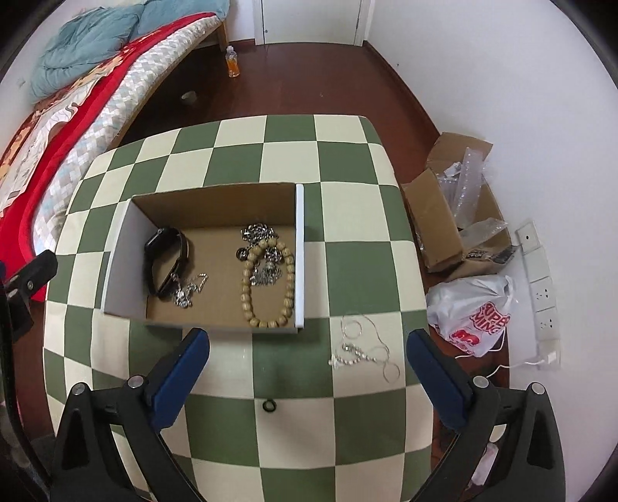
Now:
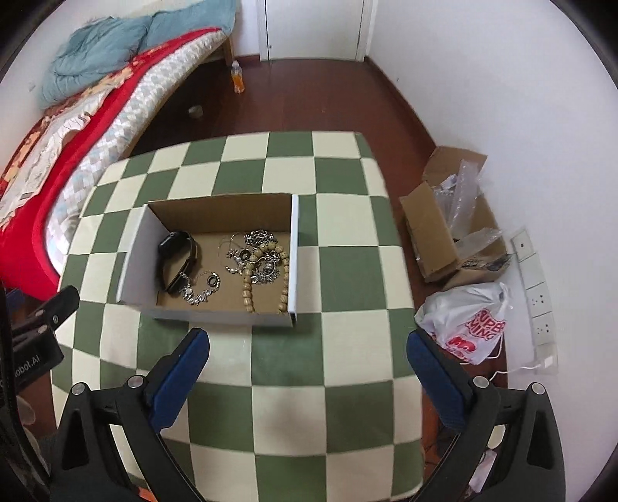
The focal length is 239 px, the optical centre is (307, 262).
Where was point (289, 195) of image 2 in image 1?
[292, 185]
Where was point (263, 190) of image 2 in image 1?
[261, 179]
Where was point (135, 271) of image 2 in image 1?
[120, 276]
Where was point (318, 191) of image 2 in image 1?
[322, 180]
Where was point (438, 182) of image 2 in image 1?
[442, 170]
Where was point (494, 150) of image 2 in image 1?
[499, 138]
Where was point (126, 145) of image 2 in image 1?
[115, 134]
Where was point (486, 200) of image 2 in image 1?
[491, 189]
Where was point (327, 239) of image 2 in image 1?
[334, 234]
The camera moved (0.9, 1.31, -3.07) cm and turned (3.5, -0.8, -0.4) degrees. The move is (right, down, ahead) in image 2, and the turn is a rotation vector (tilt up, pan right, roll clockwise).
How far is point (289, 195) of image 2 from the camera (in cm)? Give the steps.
Match in image 1: (292, 185)
Lens distortion: small
Corrected for the turn = (292, 185) rotated by (-3.5, 0.8, 0.4) degrees = (296, 201)
Parallax in x = 296 - 289 = 7 px, too small to triangulate
Estimated depth ≈ 23.5 cm
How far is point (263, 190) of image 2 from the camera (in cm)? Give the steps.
Match in image 1: (261, 179)
Lens distortion: small
Corrected for the turn = (261, 179) rotated by (-3.5, 0.8, 0.4) degrees = (266, 195)
Parallax in y = 195 - 190 = 5 px, too small to triangulate
Estimated depth ≈ 32.3 cm
